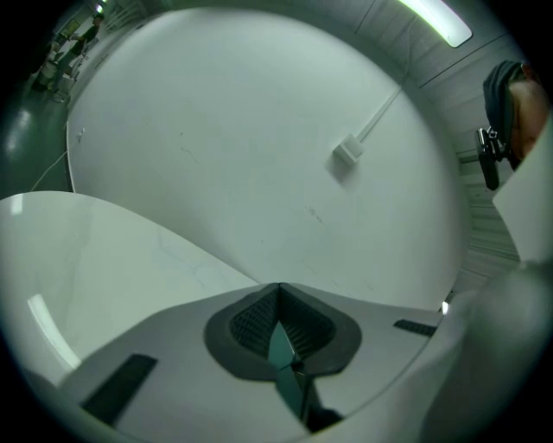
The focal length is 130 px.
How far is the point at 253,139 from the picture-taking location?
1.288 feet

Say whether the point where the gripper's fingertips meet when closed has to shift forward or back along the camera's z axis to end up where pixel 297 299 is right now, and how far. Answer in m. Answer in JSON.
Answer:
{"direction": "back", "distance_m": 0.027}

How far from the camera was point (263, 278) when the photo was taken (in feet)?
1.448

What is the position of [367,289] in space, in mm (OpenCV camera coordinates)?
(418, 317, 494)

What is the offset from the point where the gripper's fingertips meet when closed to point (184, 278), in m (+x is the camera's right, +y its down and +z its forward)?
(-0.208, 0.069, 0.121)

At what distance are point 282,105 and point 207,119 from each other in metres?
0.276

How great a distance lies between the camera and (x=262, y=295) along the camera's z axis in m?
0.086

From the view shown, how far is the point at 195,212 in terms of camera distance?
1.314 ft

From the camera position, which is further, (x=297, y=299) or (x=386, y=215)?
(x=386, y=215)

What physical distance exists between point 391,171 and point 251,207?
615mm

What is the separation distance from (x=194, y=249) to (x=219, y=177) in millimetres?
238

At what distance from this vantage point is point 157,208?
385 mm

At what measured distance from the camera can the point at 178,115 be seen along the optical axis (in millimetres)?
353

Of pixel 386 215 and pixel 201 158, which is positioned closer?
pixel 201 158

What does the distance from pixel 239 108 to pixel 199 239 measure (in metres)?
0.490

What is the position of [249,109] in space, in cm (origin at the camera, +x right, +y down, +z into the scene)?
(-10.2, -40.2, 37.7)

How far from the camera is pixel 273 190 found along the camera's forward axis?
16.39 inches

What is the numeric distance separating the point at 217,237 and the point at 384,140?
80.2 cm

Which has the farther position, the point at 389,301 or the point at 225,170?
the point at 389,301

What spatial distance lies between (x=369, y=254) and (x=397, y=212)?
24.4 cm

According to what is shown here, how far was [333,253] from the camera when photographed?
18.00 inches

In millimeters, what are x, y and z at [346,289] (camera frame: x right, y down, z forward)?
(296, 291, 482)

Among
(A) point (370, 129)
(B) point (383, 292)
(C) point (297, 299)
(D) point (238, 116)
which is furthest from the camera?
(B) point (383, 292)

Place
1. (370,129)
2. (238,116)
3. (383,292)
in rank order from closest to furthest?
(238,116), (370,129), (383,292)

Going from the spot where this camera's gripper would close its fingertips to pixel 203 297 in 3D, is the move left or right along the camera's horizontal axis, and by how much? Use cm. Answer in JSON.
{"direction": "left", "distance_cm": 16.4}

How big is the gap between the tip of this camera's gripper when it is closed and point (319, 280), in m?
0.424

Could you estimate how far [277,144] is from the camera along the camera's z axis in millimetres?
401
